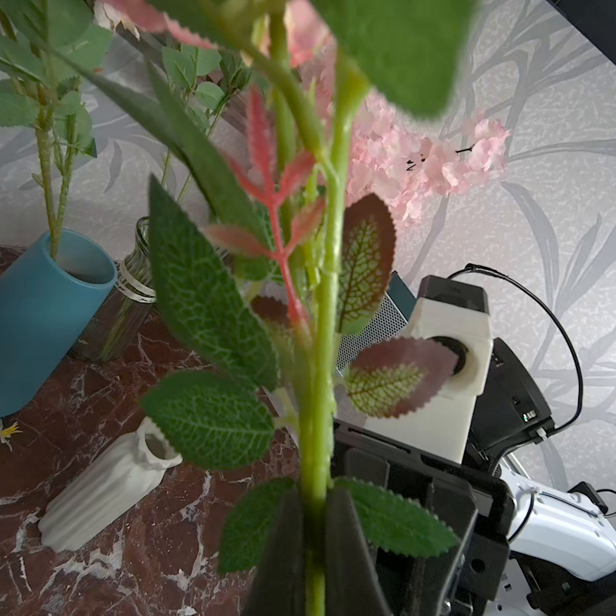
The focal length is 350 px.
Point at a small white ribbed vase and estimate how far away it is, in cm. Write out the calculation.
Position in the image: (120, 477)
Opposite edges: (86, 469), (123, 513)
Apparent size = √((123 - 86)² + (513 - 469)²) = 57 px
Physical size ≈ 5.4 cm
Distance from the camera = focal length · physical size / apparent size = 350 · 5.4 / 57 = 33.2 cm
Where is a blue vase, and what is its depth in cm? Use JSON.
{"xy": [3, 351], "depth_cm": 34.1}
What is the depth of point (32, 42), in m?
0.18
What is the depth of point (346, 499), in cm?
8.4
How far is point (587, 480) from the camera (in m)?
0.66
